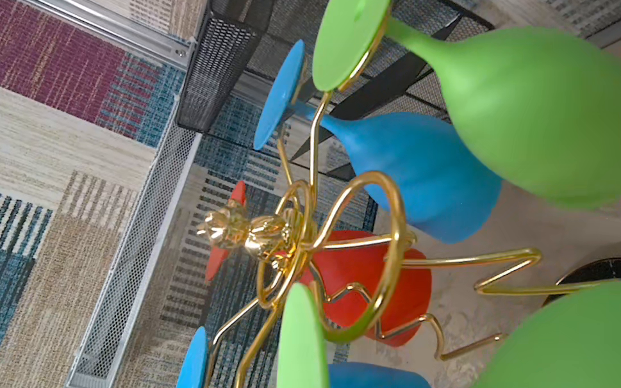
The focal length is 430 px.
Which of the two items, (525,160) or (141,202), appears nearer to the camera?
(525,160)

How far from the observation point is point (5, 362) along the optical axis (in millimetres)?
621

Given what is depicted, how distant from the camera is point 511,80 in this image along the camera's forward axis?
19.8cm

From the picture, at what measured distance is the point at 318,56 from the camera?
0.220 metres

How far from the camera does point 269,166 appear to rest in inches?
31.78

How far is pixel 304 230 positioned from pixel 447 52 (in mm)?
108

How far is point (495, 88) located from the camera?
0.659 ft

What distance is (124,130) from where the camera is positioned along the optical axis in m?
0.728

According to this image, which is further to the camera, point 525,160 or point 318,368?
point 525,160

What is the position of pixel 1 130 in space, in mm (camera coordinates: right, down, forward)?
(-458, -89, 663)

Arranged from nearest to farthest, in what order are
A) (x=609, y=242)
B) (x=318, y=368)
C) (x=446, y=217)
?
(x=318, y=368) < (x=446, y=217) < (x=609, y=242)

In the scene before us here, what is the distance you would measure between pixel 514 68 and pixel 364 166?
125 mm

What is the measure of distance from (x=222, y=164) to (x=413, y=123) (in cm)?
52.4

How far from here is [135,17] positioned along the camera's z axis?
2.353 ft

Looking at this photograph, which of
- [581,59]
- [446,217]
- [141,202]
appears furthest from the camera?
[141,202]

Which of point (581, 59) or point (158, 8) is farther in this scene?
point (158, 8)

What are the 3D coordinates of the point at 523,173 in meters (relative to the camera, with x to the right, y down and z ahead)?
(0.111, -0.010, 0.221)

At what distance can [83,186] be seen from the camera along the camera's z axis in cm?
69.3

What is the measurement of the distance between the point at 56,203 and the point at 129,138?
14.3 cm

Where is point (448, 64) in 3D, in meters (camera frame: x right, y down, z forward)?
(0.067, -0.059, 0.208)

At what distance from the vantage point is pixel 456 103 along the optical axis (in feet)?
0.704

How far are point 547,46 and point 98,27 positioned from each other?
722mm

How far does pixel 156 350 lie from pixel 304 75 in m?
0.568
